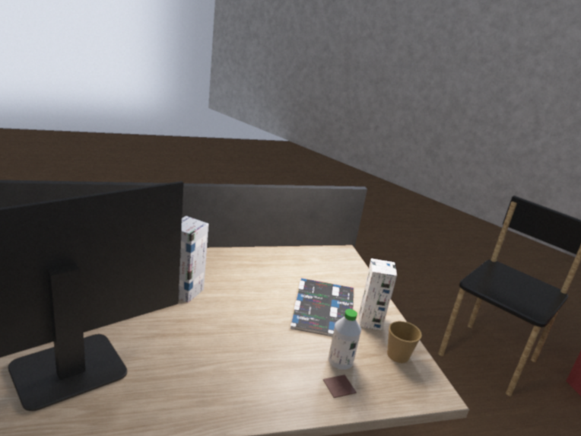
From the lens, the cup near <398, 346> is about 1.31 m away.
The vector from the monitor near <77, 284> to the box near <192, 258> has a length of 0.38 m.
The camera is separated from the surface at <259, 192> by 1.69 m.
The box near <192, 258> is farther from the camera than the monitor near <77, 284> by 0.34 m.
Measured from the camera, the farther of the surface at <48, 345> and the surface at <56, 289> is the surface at <48, 345>.
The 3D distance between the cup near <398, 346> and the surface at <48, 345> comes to 0.85 m.
